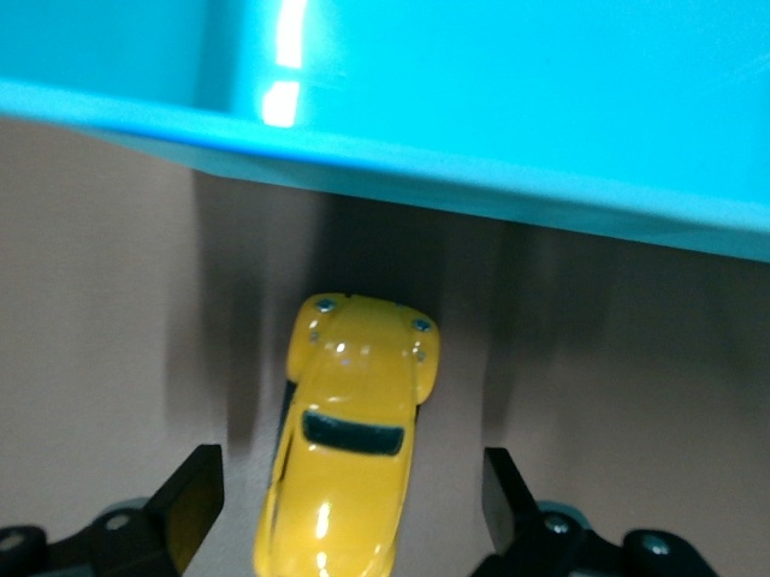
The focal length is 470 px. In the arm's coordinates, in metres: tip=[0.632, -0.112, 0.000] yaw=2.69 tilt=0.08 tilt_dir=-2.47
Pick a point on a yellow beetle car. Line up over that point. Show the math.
Yellow beetle car: at (362, 366)
Where the gripper would land: (357, 459)
Error right in the image ~ 0.002 m
Error up in the image ~ 0.039 m
Image right, in the arm's axes = (cos(yaw), sin(yaw)) = (cos(2.69), sin(2.69)) = (-0.900, 0.436)
Image up, in the arm's axes = (-sin(yaw), cos(yaw)) = (-0.436, -0.900)
Move = error right * image right + error up * image up = 0.002 * (-0.900, 0.436) + 0.039 * (-0.436, -0.900) = (-0.019, -0.034) m
New position = tip + move = (0.632, -0.112) + (-0.019, -0.034) = (0.613, -0.146) m
Distance to move = sqrt((-0.019)**2 + (-0.034)**2) = 0.039 m
Lined up before the move (within 0.02 m)? 0.039 >= 0.02, so no
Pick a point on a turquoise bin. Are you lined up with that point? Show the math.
Turquoise bin: at (608, 117)
Where the gripper would land: (357, 459)
Error right in the image ~ 0.090 m
Error up in the image ~ 0.121 m
Image right, in the arm's axes = (cos(yaw), sin(yaw)) = (cos(2.69), sin(2.69)) = (-0.900, 0.436)
Image up, in the arm's axes = (-sin(yaw), cos(yaw)) = (-0.436, -0.900)
Move = error right * image right + error up * image up = 0.090 * (-0.900, 0.436) + 0.121 * (-0.436, -0.900) = (-0.134, -0.070) m
New position = tip + move = (0.632, -0.112) + (-0.134, -0.070) = (0.498, -0.182) m
Distance to move = sqrt((-0.134)**2 + (-0.070)**2) = 0.151 m
Lined up (within 0.02 m)? 0.151 >= 0.02, so no
